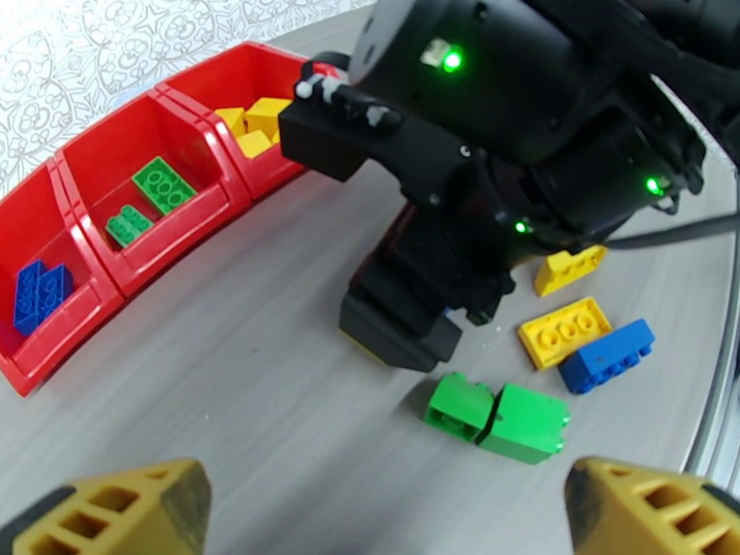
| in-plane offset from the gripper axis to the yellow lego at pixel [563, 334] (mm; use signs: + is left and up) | (-121, -59) |
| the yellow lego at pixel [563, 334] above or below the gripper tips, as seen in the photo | above |
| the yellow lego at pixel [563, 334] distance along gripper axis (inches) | 6.1 |
